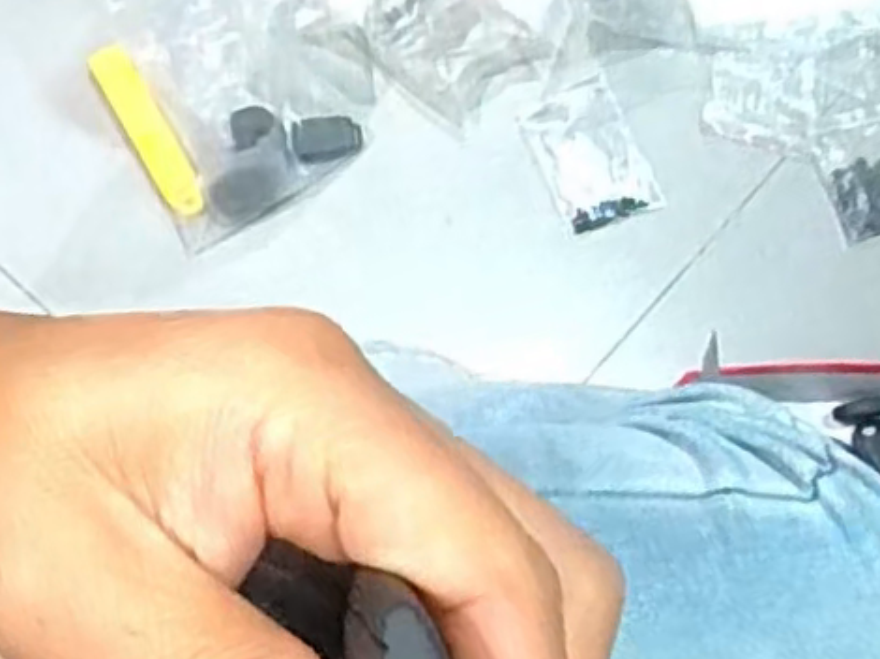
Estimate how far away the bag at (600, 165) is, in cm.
72.6
